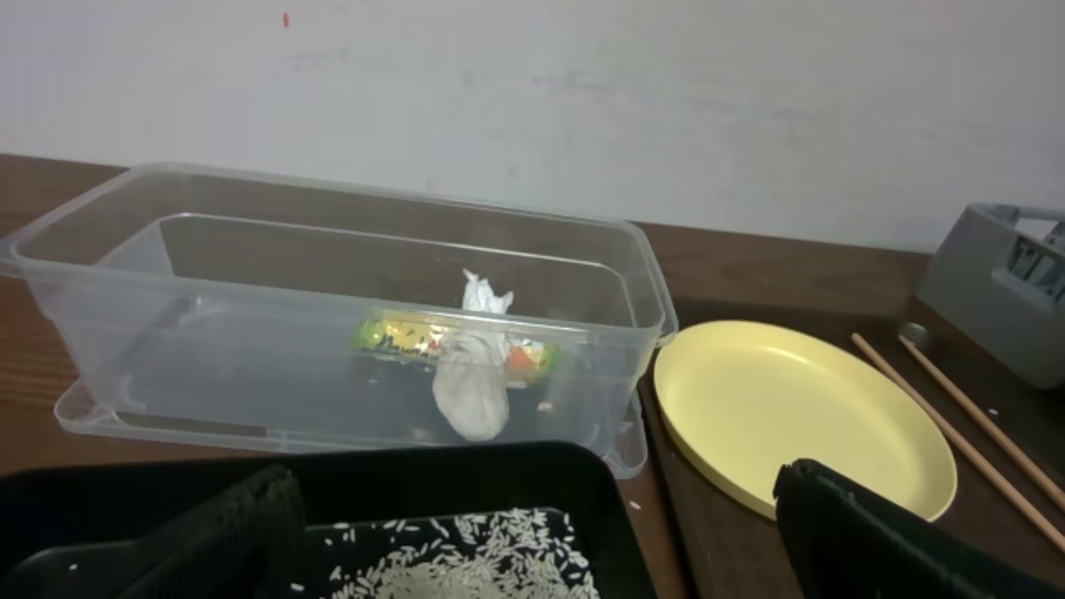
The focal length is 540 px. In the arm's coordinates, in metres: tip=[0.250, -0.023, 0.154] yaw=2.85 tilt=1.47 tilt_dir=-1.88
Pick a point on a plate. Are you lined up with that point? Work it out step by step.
Plate: pixel (774, 400)
Going straight down, the gripper lands: below the picture
Gap right in the picture ≈ 0.193 m
Gap up in the picture ≈ 0.222 m
Picture right, in the arm's axes = (cos(yaw), sin(yaw)) = (cos(2.85), sin(2.85)) = (-0.958, 0.287)
Picture up, in the arm's axes = (-sin(yaw), cos(yaw)) = (-0.287, -0.958)
Move = gap right × picture right + gap up × picture up = 0.193 × (-0.958, 0.287) + 0.222 × (-0.287, -0.958) = (-0.249, -0.157) m
New position = tip + move = (0.250, -0.023) + (-0.249, -0.157) = (0.001, -0.180) m
Length of the move = √((-0.249)² + (-0.157)²) = 0.294 m
Lined up (within 0.02 m)? 0.294 ≥ 0.02, so no
